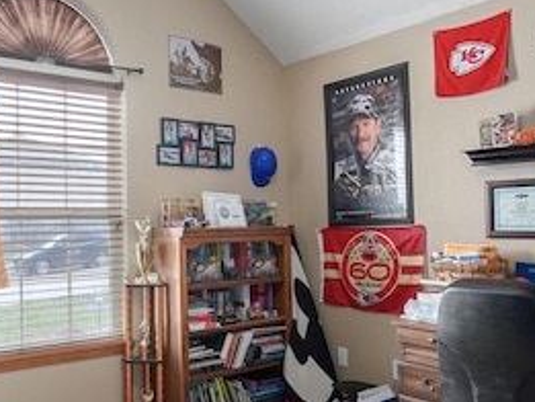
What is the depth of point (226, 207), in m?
3.559
